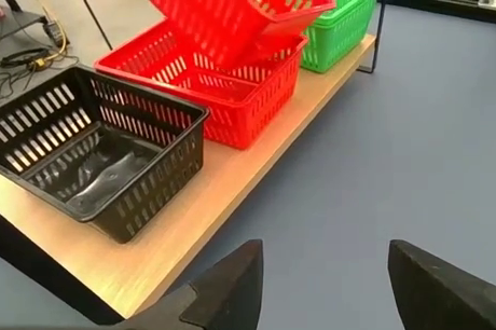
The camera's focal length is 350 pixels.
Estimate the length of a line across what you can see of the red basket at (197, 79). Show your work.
Actual size ≈ 15.0 cm
Edges: (114, 76), (291, 94)
Size in pixels = sqrt((291 - 114)^2 + (94 - 76)^2) = 178 px
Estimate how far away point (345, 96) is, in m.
0.422
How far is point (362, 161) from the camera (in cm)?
35.2
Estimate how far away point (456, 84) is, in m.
0.427
